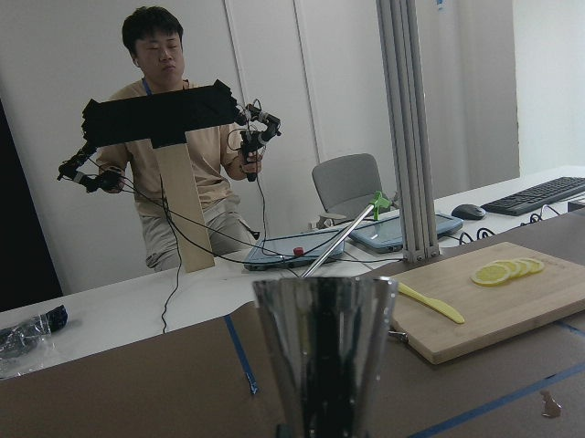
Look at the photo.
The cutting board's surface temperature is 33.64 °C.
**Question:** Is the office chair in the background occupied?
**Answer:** No, nobody is sitting in the office chair.

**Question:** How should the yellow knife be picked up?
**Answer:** By the handle, keeping fingers off the blade.

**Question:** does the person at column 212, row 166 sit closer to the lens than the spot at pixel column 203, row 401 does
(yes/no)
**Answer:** no

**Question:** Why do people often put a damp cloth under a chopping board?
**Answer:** It stops the board from sliding around while they cut.

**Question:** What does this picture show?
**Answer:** A man stands behind a white table holding black mechanical devices, with a wooden cutting board, lemon slices and a yellow knife on a brown surface nearer the camera.

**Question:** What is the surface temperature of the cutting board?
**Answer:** The cutting board's surface temperature is 33.64 °C.

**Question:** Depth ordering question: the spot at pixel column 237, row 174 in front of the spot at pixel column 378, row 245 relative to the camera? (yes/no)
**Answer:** no

